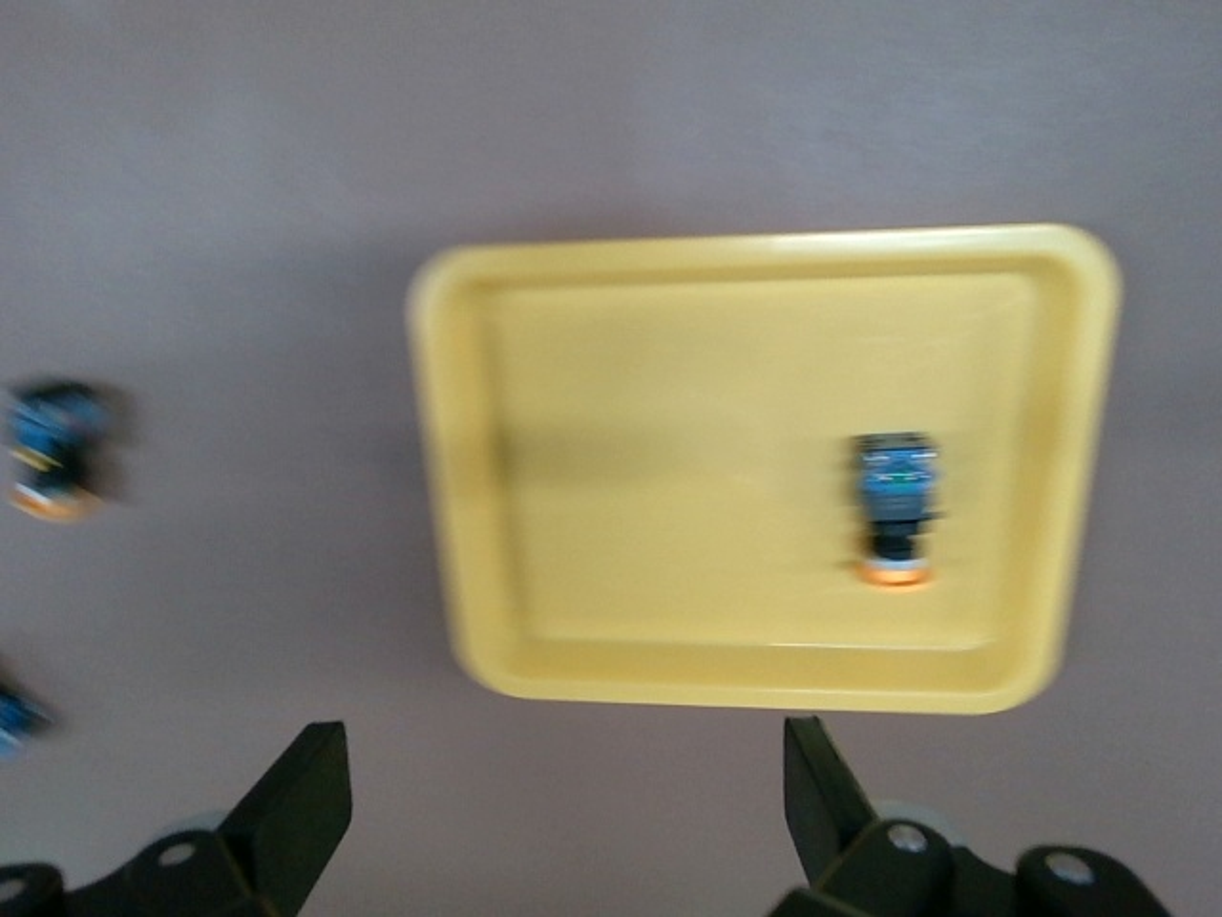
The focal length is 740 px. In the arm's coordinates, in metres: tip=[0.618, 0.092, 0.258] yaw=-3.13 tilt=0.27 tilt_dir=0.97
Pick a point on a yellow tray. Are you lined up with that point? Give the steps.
Yellow tray: at (646, 409)
Spot straight below the gripper: (664, 417)
Offset right in the picture ≈ -0.010 m
Offset up in the picture ≈ 0.004 m
Picture right, in the arm's axes = (cos(yaw), sin(yaw)) = (cos(-3.13), sin(-3.13)) = (-1.000, -0.012)
Picture up, in the arm's axes = (-sin(yaw), cos(yaw)) = (0.012, -1.000)
Move = offset right · picture right + offset up · picture up = -0.010 · (-1.000, -0.012) + 0.004 · (0.012, -1.000) = (0.010, -0.004) m
New position = tip + move = (0.618, 0.092) + (0.010, -0.004) = (0.628, 0.088) m
Distance to move = √(0.010² + (-0.004)²) = 0.011 m
Lined up (within 0.02 m)? 0.011 < 0.02, so yes
